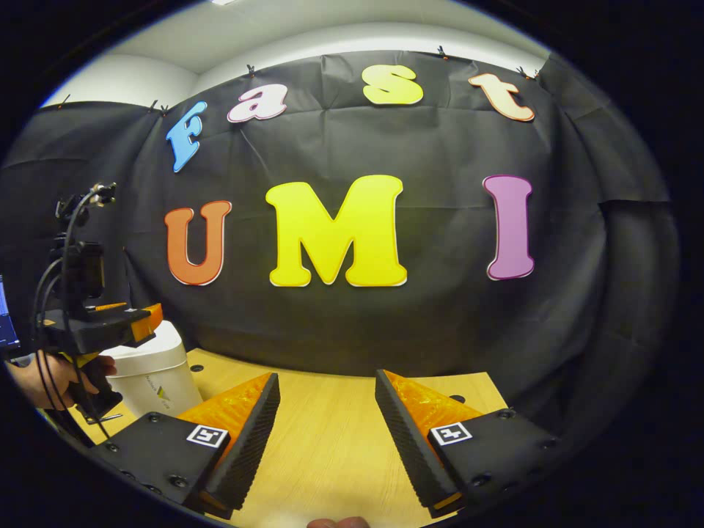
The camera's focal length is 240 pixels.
Measured from the camera, the spot at 300,114 sits behind the spot at 508,277 by 7.9 cm.
The spot at 340,122 lies at a distance from the spot at 508,277 of about 68.8 cm.
The camera depth at the spot at 287,185 is 60.8 cm.
The spot at 276,354 is at a depth of 67.5 cm.
The spot at 242,339 lies at roughly 66.9 cm from the camera.
In the real scene, the spot at 242,339 and the spot at 248,105 are separated by 95.7 cm, point to point.
A string stretched from the spot at 287,185 to the spot at 276,354 would measure 58.9 cm.
